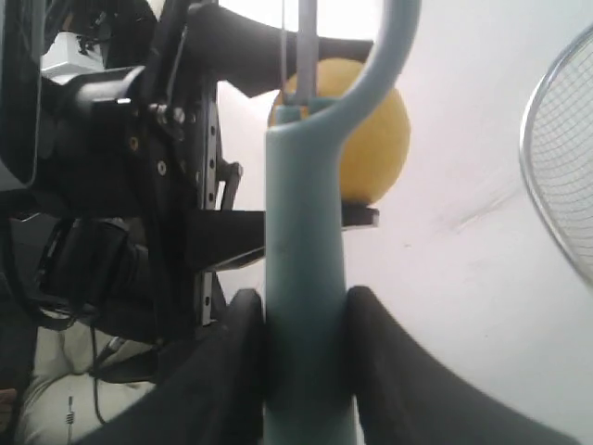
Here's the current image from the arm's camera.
(1) How much is the distance from the point at (72, 158) to the point at (577, 53)? Report lengths in meters. Roughly is fine. Return JSON.
Solution: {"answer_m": 0.31}
(2) Give the depth of the point at (76, 311) relative to the camera. Report lengths in meters. Roughly is fine. Return JSON.
Solution: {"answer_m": 0.43}
(3) How much distance separates the camera from the point at (72, 158)? Report lengths in meters. Roughly is fine. Return JSON.
Solution: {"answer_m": 0.18}
